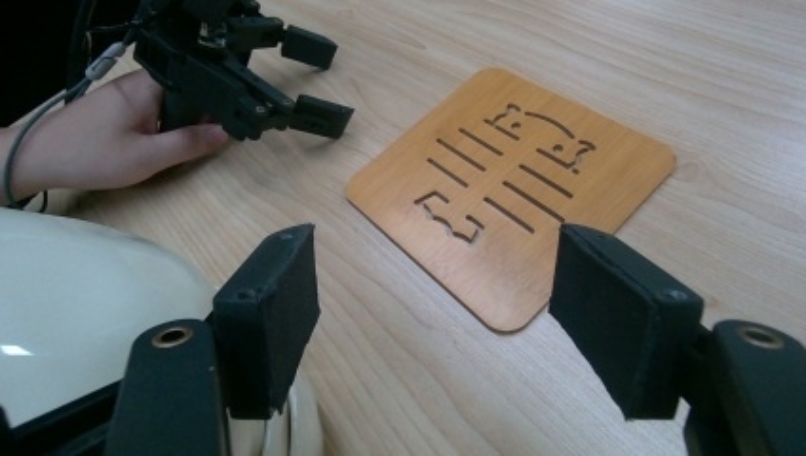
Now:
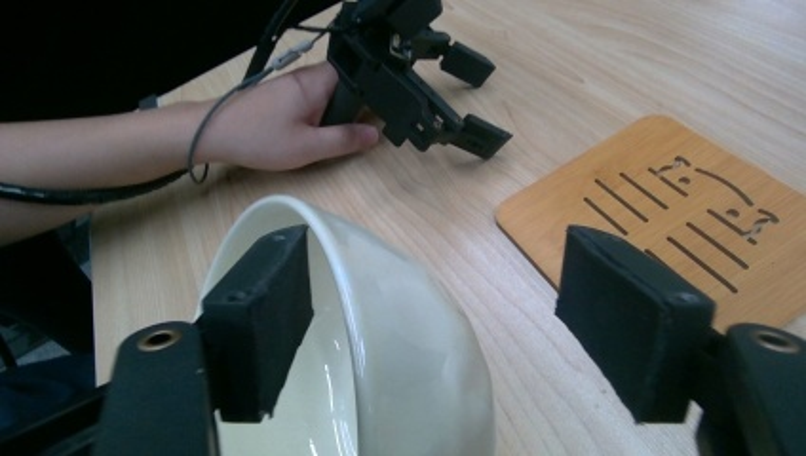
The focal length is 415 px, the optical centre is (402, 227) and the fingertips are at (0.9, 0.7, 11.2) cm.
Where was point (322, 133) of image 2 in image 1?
[159, 140]
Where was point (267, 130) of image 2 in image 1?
[93, 145]
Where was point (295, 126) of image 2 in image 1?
[125, 136]
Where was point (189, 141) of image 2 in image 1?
[2, 171]
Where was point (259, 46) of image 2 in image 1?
[72, 58]
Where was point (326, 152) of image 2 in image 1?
[167, 159]
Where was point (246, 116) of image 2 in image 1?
[66, 135]
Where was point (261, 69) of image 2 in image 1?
[78, 82]
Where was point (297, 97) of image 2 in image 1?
[120, 106]
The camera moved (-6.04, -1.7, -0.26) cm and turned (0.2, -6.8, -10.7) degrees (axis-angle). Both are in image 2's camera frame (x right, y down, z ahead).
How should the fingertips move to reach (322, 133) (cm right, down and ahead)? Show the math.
Match in image 1: (159, 140)
Lens distortion: small
Without the rotation = (159, 140) rotated by (-0.2, 6.8, 10.7) degrees = (240, 110)
Parallax in x = 240 - 322 = -82 px
Pixels from centre = 240 - 402 = -162 px
Depth = (focal length * move right - pixels from centre * move ahead) / parallax = (415 * (-6.04) - (-162) * (-0.26)) / (-82) = (-2506.6 - 42.12) / (-82) = -2548.72 / (-82) = 31.1 cm
Right of the camera = (x - centre x) * depth / focal length = (322 - 402) * 31.1 / 415 = -6.0 cm
Down from the camera = (y - centre y) * depth / focal length = (133 - 227) * 31.1 / 415 = -7.0 cm
From the fingertips = (right, down, depth) - fingertips = (-6.0, -7.0, 31.1) - (0.9, 0.7, 11.2) = (-6.9, -7.7, 19.9) cm
Would closing now pinch that exact spot? no
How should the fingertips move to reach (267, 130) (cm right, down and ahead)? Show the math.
Match in image 1: (93, 145)
Lens distortion: small
Without the rotation = (93, 145) rotated by (-0.2, 6.8, 10.7) degrees = (182, 105)
Parallax in x = 182 - 267 = -85 px
Pixels from centre = 182 - 402 = -220 px
Depth = (focal length * move right - pixels from centre * move ahead) / parallax = (415 * (-6.04) - (-220) * (-0.26)) / (-85) = (-2506.6 - 57.2) / (-85) = -2563.8 / (-85) = 30.2 cm
Right of the camera = (x - centre x) * depth / focal length = (267 - 402) * 30.2 / 415 = -9.8 cm
Down from the camera = (y - centre y) * depth / focal length = (130 - 227) * 30.2 / 415 = -7.1 cm
From the fingertips = (right, down, depth) - fingertips = (-9.8, -7.1, 30.2) - (0.9, 0.7, 11.2) = (-10.7, -7.8, 19.0) cm
Would closing now pinch that exact spot? no
